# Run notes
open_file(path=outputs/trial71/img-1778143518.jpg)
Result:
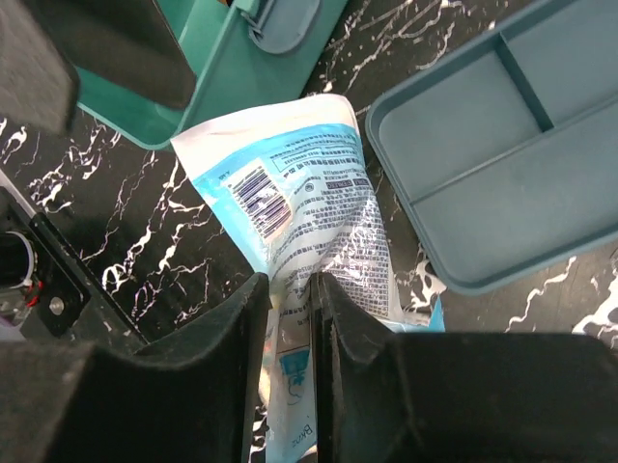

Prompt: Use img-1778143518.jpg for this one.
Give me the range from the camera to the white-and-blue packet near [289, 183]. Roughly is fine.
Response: 6 inches

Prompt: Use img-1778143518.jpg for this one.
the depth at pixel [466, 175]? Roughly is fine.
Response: 11 inches

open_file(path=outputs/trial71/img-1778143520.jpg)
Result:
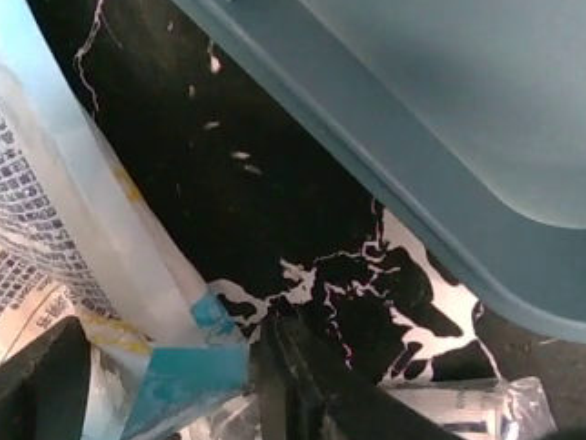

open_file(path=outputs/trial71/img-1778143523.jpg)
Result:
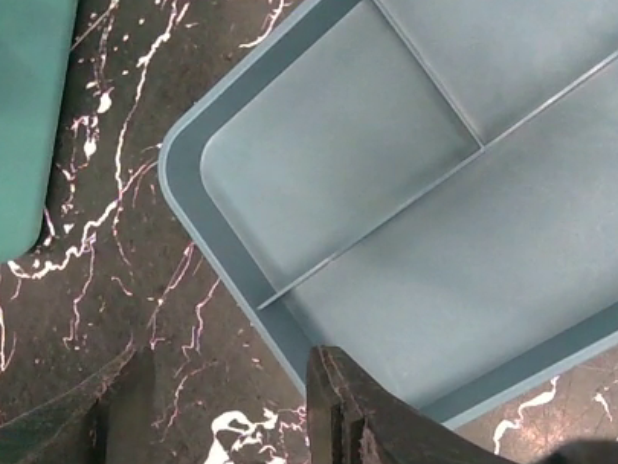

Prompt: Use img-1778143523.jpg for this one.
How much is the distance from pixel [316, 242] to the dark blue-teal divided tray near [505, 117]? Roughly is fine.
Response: 3 inches

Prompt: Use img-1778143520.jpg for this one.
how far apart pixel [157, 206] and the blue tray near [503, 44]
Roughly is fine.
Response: 3 inches

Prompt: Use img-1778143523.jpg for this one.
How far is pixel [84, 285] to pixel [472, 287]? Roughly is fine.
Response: 7 inches

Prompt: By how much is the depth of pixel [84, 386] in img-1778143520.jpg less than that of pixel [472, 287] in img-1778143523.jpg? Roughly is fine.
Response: 5 inches

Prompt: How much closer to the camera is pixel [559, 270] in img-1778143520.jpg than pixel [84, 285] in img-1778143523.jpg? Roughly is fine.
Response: 7 inches

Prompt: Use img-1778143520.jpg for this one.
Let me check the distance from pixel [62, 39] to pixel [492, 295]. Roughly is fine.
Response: 4 inches

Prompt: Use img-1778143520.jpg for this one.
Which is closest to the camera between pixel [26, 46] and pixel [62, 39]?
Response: pixel [26, 46]

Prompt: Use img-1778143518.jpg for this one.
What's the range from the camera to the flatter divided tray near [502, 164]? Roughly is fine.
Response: 11 inches

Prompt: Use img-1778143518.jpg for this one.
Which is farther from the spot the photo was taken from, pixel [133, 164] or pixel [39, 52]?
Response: pixel [133, 164]

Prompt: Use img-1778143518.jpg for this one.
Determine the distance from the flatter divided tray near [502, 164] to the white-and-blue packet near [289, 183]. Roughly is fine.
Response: 8 inches

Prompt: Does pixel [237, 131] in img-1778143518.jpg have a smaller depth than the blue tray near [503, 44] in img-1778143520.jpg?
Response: no

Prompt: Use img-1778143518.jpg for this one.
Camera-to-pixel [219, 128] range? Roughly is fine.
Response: 6 inches

